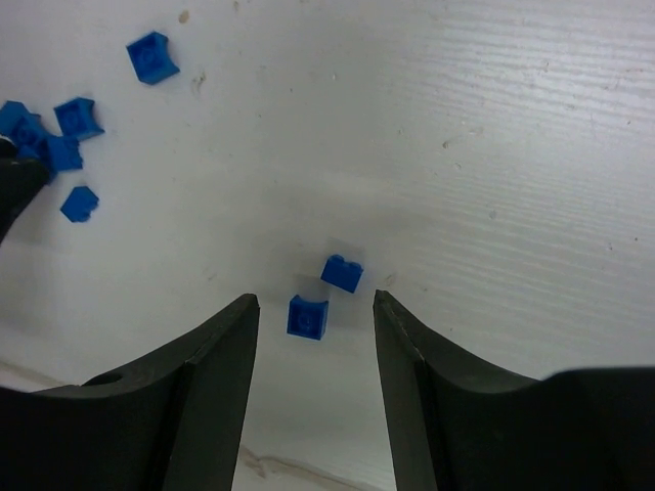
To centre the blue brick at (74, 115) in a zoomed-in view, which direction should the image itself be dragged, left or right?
right
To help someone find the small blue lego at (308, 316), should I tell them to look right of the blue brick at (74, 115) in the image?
yes
